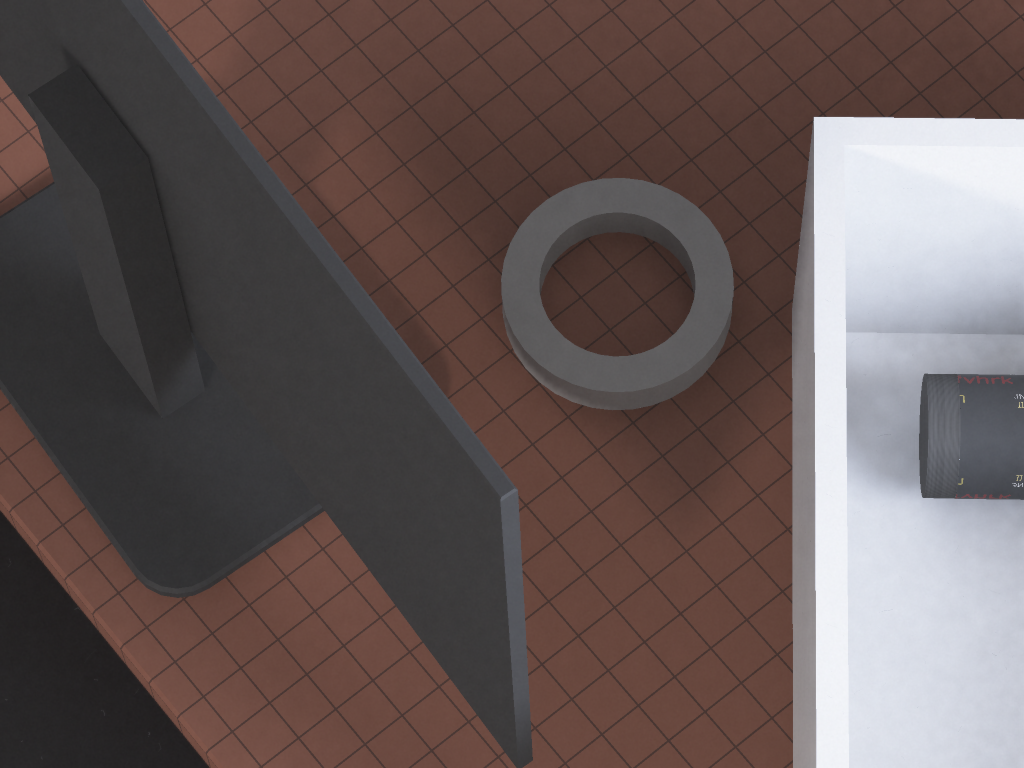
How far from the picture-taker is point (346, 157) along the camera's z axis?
204.3cm

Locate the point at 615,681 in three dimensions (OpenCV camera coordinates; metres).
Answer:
(0.049, 0.141, 1.940)

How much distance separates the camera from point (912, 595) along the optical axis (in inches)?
76.74

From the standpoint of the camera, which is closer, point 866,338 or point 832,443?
point 832,443

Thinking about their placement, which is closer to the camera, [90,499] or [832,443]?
[832,443]

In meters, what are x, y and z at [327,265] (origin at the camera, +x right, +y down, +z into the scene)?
(-0.070, -0.045, 1.549)

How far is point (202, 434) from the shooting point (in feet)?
6.493

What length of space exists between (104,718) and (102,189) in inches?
40.70

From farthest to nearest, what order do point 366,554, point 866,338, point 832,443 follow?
point 866,338
point 366,554
point 832,443

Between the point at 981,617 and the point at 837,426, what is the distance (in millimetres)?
232

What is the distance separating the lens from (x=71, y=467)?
1974 millimetres

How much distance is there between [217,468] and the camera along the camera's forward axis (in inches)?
77.66

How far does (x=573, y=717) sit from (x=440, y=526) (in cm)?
30.3

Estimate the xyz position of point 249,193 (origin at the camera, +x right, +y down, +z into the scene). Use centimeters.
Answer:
(-10.2, -7.4, 158.9)

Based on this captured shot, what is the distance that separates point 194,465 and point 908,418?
34.6cm

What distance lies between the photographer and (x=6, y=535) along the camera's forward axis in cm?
276.6

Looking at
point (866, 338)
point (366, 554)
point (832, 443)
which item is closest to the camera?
point (832, 443)

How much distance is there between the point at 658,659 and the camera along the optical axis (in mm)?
1943

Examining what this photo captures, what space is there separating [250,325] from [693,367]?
287 mm

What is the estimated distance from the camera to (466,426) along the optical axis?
60.00 inches

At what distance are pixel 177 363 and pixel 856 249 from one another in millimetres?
325

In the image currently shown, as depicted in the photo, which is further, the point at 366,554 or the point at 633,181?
the point at 633,181

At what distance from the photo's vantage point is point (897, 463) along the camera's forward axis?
1.974 m
